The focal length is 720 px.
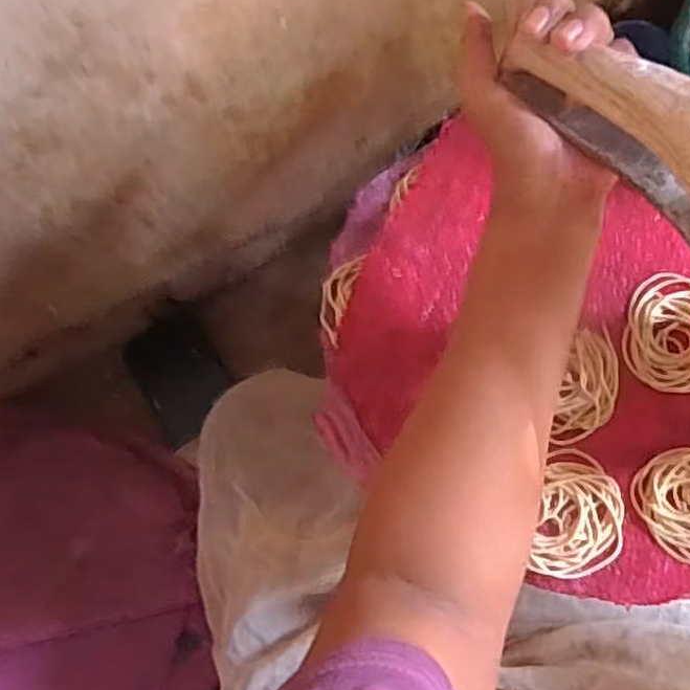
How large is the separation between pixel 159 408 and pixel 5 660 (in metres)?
0.260

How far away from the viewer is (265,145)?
0.645 m

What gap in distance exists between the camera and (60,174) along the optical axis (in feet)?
1.876

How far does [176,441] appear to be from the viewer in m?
0.761

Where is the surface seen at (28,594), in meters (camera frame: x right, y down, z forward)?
(-0.280, 0.233, 0.716)

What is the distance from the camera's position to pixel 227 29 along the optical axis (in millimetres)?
527

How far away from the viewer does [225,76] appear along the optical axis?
1.843 feet

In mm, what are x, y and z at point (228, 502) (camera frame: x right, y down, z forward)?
(-85, 127, 593)

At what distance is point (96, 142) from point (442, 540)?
393mm

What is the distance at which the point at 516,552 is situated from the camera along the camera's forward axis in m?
0.344

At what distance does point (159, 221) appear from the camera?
66.4cm

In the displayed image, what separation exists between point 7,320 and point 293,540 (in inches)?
13.65

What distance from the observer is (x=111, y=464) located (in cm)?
74.1

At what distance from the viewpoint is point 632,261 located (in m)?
0.455

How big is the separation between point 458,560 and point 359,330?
183 mm

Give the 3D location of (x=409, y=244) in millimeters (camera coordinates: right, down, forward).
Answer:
(48, -66, 483)
